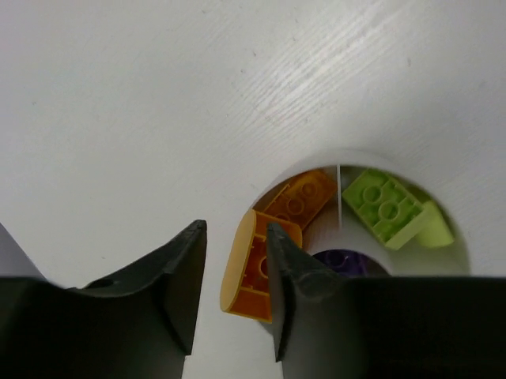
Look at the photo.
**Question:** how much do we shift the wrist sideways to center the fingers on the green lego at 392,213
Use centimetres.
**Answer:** right 9.4

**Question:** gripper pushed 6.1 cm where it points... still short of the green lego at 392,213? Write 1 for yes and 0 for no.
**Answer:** 0

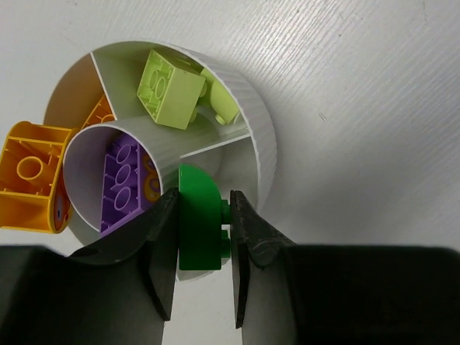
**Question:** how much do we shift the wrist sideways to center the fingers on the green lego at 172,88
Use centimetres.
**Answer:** left 1.9

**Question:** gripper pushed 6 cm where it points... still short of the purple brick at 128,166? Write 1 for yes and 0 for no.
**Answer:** 0

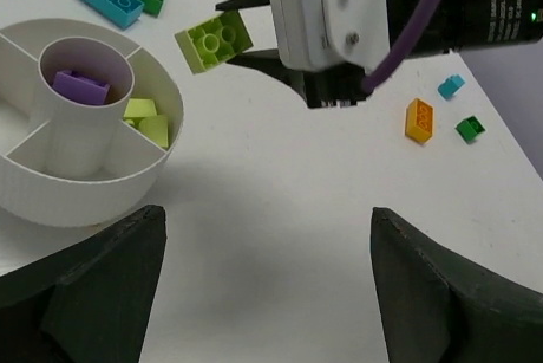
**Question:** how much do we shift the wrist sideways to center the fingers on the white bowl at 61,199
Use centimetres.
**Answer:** left 14.4

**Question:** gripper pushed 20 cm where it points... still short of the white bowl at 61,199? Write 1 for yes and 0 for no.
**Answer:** 0

